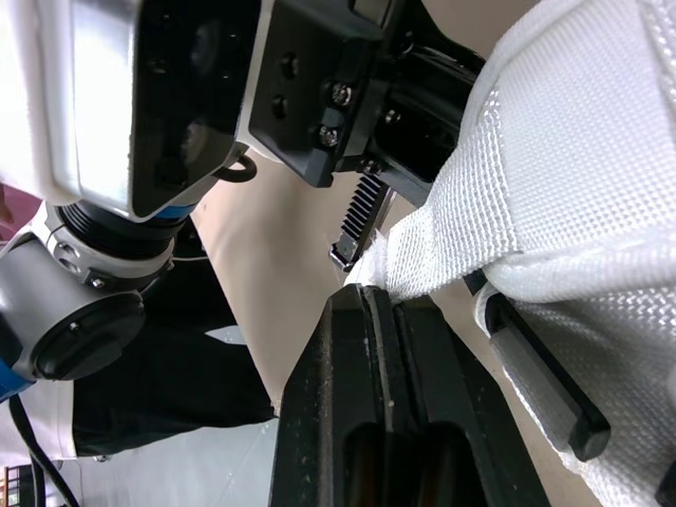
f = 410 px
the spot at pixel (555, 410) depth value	7.0 centimeters.
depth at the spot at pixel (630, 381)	7.1 centimeters.
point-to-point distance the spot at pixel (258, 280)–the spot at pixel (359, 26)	19.2 centimeters.
